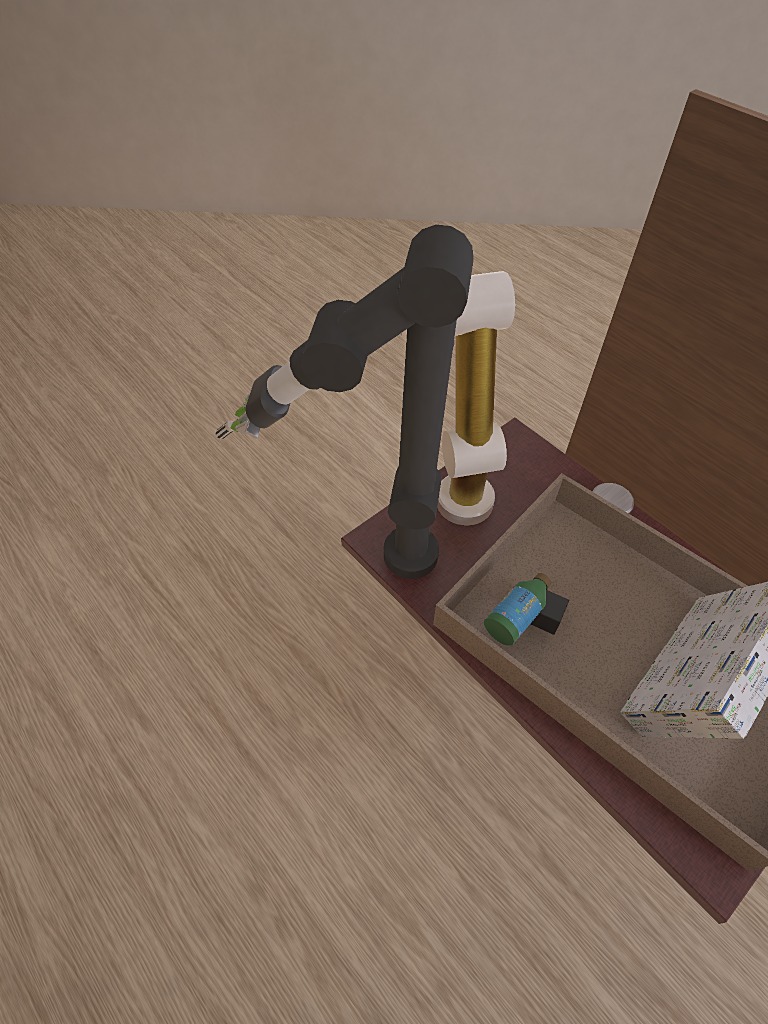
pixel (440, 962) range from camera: 1.47 m.
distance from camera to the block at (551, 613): 1.15 m.
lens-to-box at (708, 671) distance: 0.98 m.
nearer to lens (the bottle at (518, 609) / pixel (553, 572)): The bottle at (518, 609).
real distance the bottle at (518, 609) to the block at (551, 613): 0.09 m.
